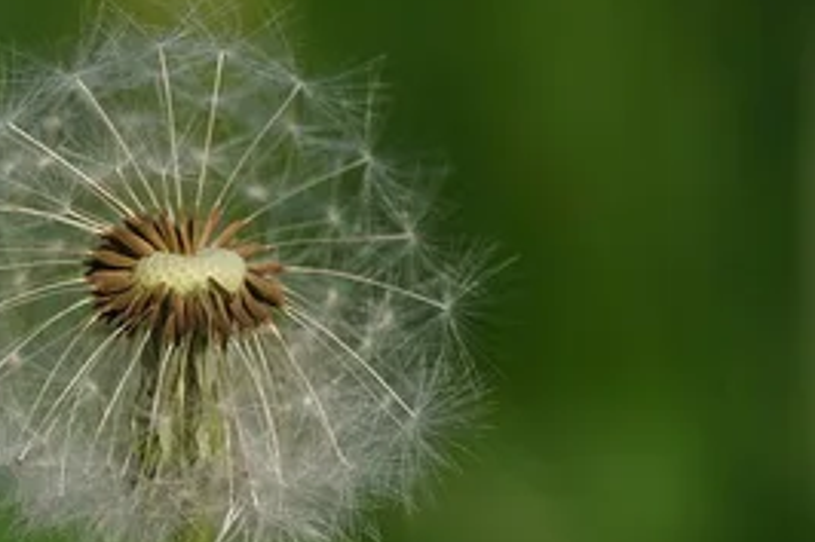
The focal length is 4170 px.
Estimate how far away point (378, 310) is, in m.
0.338
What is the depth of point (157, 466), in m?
0.292
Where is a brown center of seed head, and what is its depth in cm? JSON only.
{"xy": [182, 277], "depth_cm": 28.9}
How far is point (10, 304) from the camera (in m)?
0.333
